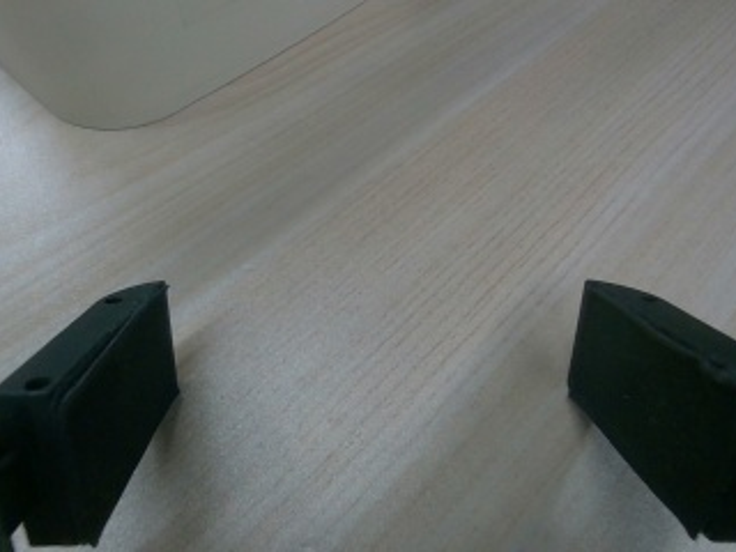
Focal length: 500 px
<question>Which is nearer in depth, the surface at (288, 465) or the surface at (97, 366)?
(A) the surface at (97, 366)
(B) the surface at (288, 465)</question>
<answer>(A)</answer>
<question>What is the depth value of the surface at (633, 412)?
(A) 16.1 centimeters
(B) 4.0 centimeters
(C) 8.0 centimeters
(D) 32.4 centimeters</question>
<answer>(C)</answer>
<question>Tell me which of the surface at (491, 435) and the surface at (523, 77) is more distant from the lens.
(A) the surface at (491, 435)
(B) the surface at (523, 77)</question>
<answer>(B)</answer>
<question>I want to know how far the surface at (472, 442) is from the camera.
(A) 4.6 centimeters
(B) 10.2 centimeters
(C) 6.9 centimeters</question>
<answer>(B)</answer>
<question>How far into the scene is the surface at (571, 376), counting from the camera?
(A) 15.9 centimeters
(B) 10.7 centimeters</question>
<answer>(B)</answer>
